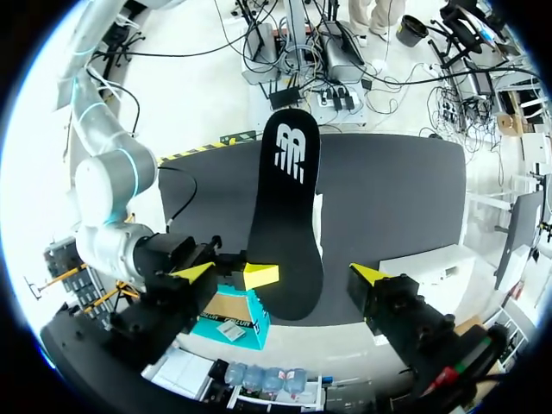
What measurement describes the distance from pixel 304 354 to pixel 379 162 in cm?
237.1

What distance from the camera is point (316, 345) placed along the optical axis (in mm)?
1617

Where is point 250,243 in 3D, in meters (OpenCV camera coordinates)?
(-0.032, 0.044, 0.191)

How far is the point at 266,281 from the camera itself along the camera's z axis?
0.192m

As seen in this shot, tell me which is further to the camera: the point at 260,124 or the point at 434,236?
the point at 260,124

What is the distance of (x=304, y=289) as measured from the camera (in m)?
0.200

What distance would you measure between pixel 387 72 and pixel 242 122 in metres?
1.267

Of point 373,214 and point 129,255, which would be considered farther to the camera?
point 373,214

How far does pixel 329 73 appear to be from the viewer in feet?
2.983

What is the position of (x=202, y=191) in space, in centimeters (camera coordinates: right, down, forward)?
(-26.5, -3.8, 58.2)

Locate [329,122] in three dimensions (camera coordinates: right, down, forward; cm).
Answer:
(31.7, -52.4, 106.6)

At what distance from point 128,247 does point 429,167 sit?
763 mm

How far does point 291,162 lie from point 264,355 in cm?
264.2

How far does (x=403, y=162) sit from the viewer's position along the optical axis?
18.10 inches

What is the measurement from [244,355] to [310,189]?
2.785m

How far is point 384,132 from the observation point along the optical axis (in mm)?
1102

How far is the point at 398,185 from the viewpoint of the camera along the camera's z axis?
0.474 metres

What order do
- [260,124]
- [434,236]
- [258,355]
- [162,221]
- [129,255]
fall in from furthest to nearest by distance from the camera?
[258,355], [162,221], [260,124], [434,236], [129,255]

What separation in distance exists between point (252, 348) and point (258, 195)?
622mm

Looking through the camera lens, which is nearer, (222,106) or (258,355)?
(222,106)

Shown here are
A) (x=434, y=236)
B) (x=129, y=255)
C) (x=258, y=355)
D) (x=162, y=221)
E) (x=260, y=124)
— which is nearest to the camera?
(x=129, y=255)

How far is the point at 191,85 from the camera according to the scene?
1261mm

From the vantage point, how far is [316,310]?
0.596m
